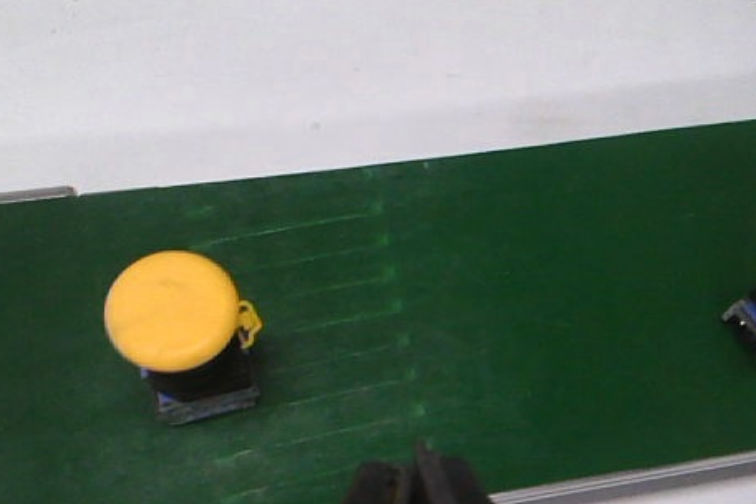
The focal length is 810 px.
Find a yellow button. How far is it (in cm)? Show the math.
Pixel: (171, 307)
Edge pixels: (105, 311), (237, 311)
Span in the image = 237 - 105 = 132 px
True span ≈ 3.7 cm
Depth = focal length × true span / span in the image = 810 × 3.7 / 132 = 22.7 cm
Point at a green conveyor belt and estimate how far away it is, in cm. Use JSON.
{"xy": [511, 307], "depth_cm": 32.9}
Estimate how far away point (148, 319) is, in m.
0.234
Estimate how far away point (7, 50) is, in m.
0.431
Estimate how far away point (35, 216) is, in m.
0.323
